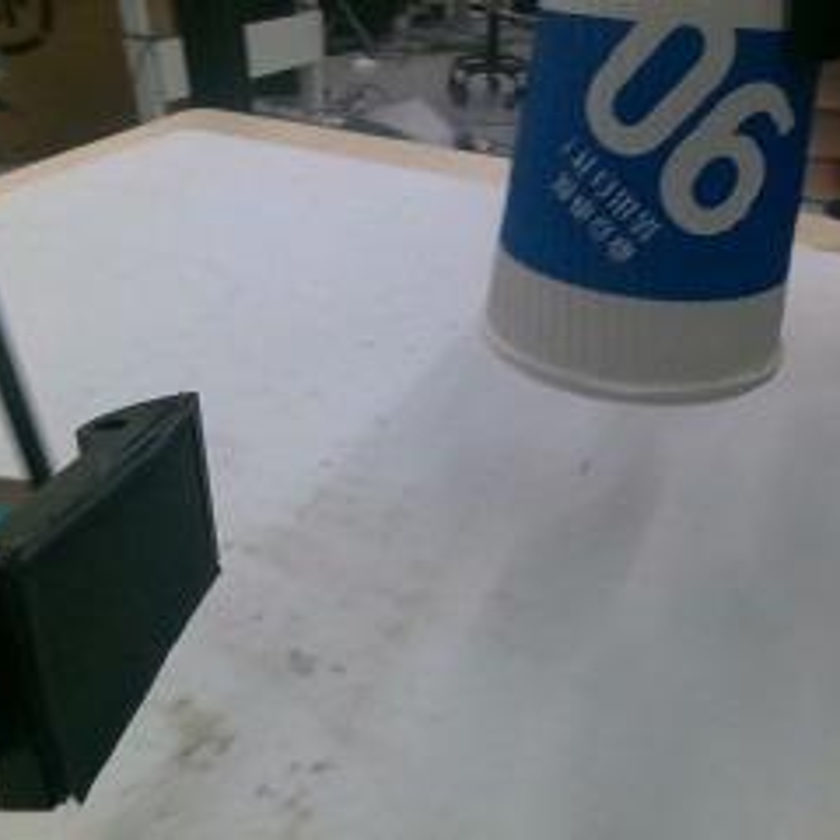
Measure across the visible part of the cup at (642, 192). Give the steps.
Real size ~ 6.0 cm
Edge pixels: (514, 176), (795, 212)
Apparent size = sqrt((795 - 514)**2 + (212 - 176)**2) = 283 px
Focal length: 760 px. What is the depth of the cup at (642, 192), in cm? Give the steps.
Distance = focal length * real size / apparent size = 760 * 6.0 / 283 = 16.1 cm
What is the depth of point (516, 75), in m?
3.24
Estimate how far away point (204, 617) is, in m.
0.22
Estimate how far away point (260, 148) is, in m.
0.56
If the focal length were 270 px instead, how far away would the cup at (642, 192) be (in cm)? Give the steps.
Distance = focal length * real size / apparent size = 270 * 6.0 / 283 = 5.7 cm
